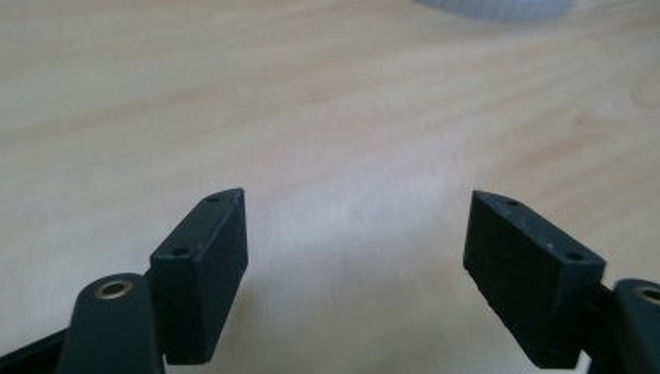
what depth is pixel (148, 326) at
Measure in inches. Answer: Approximately 2.1 inches.
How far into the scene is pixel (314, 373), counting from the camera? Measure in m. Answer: Estimated at 0.103 meters.
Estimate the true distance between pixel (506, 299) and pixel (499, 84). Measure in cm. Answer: 14.3 centimeters or so.
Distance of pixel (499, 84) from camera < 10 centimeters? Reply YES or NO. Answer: NO.
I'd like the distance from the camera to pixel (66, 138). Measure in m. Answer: 0.135 meters, roughly.
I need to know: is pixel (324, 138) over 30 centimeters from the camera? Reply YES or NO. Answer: NO.
